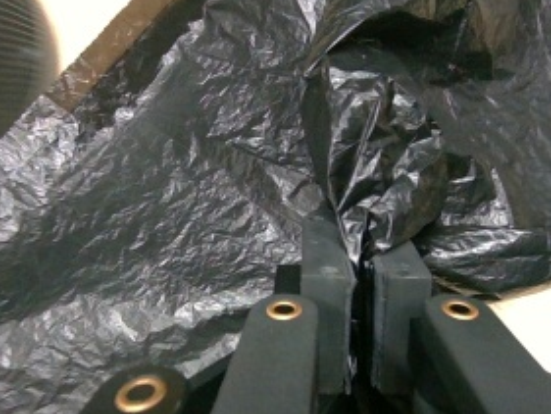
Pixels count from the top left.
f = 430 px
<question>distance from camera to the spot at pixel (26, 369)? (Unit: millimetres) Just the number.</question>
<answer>146</answer>
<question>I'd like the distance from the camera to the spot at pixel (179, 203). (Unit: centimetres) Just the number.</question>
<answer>16.9</answer>
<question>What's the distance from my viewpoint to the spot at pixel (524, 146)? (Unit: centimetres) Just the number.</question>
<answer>14.7</answer>
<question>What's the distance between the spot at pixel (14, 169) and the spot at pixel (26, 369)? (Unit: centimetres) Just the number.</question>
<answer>7.9</answer>
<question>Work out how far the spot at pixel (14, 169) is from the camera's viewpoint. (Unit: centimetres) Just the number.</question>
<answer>17.7</answer>
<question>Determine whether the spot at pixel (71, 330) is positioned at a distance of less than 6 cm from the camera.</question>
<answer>No</answer>
